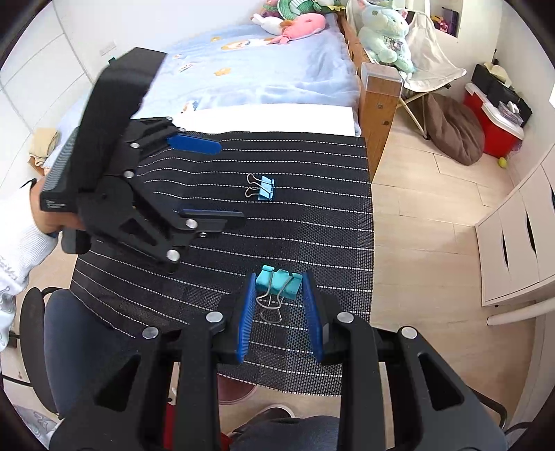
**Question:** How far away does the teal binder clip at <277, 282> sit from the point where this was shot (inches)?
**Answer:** 4.8

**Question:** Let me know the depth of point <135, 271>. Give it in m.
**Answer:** 0.209

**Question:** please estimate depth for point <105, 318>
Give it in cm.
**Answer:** 18.5

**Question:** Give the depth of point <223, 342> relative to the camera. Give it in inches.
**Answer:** 2.7

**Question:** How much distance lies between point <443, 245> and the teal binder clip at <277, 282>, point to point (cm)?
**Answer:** 81.5

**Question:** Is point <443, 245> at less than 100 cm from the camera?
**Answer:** yep

